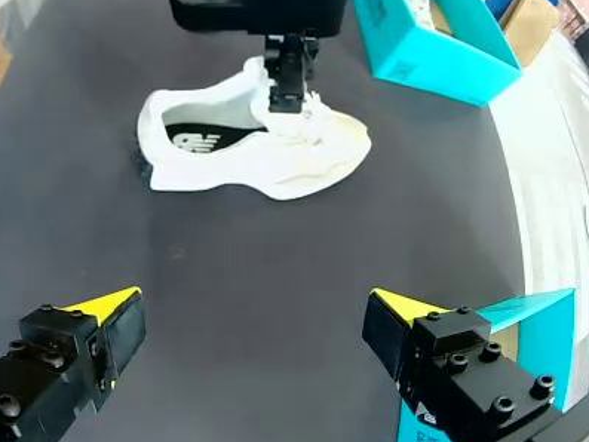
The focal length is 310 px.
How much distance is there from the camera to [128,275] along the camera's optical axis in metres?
0.322

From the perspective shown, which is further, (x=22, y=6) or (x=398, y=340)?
(x=22, y=6)

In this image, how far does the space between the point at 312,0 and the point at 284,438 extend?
0.444 meters

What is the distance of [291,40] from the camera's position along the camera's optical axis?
0.174 metres

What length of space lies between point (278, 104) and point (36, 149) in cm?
35.5

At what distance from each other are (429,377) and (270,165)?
282 mm

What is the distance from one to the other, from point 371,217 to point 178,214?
0.256 m

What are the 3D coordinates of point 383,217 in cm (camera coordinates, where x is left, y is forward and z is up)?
(-12.7, 43.4, 0.3)

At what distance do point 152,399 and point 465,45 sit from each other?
2.195 feet

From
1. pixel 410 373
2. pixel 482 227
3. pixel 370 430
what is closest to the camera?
pixel 410 373

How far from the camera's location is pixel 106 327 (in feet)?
0.242

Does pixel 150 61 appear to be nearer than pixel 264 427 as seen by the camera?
No

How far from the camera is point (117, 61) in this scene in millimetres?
369

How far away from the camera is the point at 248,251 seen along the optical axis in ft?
1.216

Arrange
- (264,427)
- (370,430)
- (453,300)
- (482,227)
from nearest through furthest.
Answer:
1. (264,427)
2. (370,430)
3. (453,300)
4. (482,227)

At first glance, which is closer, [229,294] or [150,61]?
[229,294]

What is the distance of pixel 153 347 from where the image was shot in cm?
31.3

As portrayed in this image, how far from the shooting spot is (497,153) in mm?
558

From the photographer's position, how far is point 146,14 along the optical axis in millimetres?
399

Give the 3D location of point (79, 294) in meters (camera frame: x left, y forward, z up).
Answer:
(0.248, 0.298, -0.096)

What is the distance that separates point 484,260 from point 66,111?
709 mm

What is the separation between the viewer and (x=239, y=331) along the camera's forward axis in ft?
1.138

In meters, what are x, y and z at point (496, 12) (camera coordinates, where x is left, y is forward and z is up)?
(-2.090, 2.081, 1.910)
